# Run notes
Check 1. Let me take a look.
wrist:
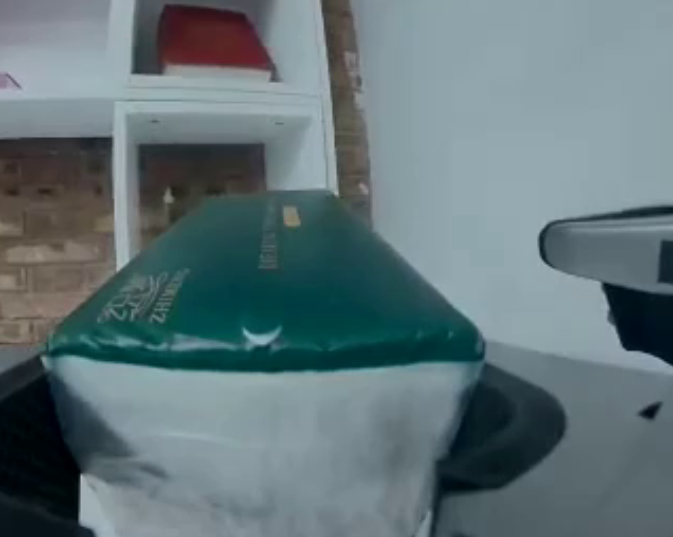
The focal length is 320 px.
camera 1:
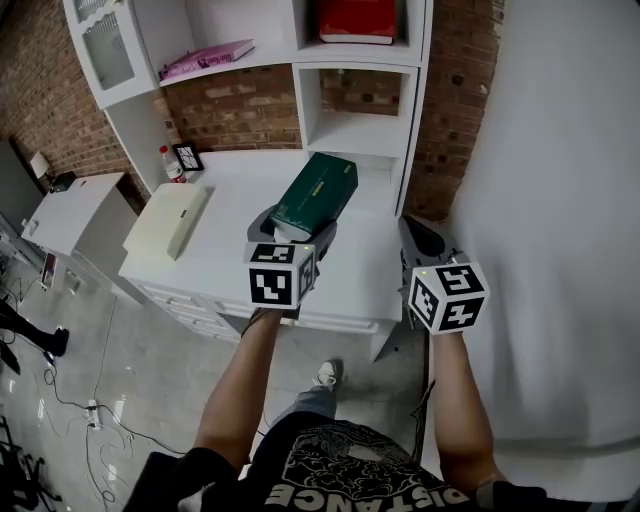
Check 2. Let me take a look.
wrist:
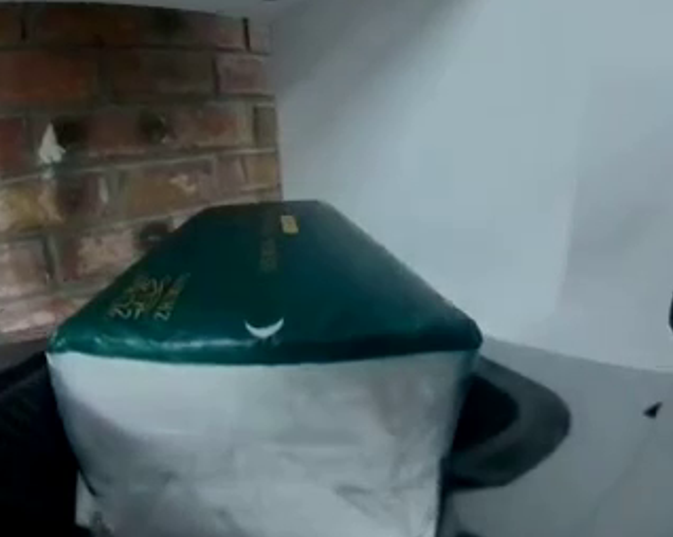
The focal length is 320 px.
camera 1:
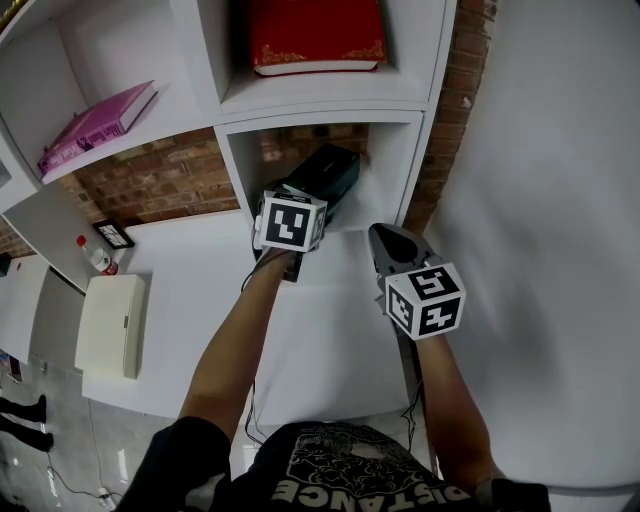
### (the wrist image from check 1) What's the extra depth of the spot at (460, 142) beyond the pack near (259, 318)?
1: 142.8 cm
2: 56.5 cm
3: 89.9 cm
2

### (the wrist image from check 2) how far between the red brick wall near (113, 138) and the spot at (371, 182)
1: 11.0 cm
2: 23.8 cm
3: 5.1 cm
2

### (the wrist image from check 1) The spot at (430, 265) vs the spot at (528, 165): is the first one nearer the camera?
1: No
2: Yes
1

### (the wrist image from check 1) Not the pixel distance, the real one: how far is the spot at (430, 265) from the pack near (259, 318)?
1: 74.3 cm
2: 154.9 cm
1

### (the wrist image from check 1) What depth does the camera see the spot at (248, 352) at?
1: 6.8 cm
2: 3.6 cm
1

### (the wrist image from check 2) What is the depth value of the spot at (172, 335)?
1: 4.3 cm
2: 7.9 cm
2

